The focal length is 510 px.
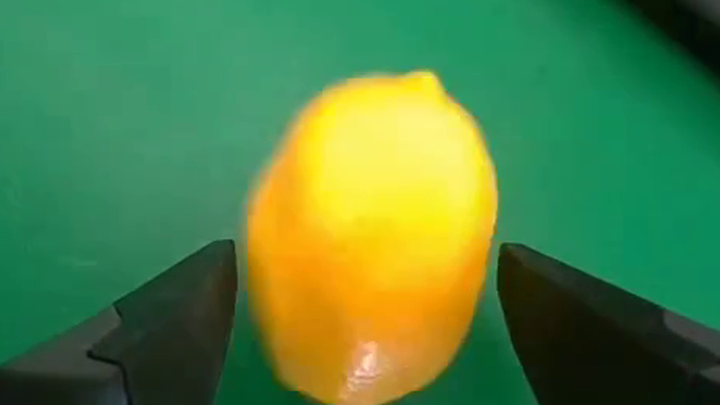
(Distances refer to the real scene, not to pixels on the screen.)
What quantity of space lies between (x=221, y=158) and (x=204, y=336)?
0.060 m

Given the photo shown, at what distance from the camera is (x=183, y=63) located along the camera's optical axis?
137 mm

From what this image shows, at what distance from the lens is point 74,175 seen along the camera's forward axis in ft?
0.423

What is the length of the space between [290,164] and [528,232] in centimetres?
7.2

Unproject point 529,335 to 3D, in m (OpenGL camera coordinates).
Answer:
(0.031, -0.024, -0.096)

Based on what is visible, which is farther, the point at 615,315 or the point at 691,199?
the point at 691,199

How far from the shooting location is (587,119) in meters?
0.145

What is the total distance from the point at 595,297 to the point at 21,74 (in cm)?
14.8

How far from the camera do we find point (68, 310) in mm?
123

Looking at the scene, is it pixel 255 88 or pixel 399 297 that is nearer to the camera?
pixel 399 297

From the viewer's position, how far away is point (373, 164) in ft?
0.296

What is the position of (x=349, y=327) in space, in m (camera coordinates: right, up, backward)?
(-0.002, -0.021, -0.089)

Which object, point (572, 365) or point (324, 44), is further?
point (324, 44)

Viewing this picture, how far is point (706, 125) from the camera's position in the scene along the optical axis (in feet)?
0.484

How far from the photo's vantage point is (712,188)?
0.144 metres

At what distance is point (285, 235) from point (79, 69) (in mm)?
88

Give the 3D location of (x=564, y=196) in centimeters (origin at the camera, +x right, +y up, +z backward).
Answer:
(5.4, 0.2, -14.0)

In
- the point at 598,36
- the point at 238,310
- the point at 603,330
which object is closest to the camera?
the point at 603,330

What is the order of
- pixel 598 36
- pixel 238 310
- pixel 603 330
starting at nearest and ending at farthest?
1. pixel 603 330
2. pixel 238 310
3. pixel 598 36

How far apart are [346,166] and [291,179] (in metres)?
0.011

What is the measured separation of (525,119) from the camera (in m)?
0.143

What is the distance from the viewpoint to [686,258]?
5.52 inches

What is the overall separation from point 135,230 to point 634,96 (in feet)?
0.466
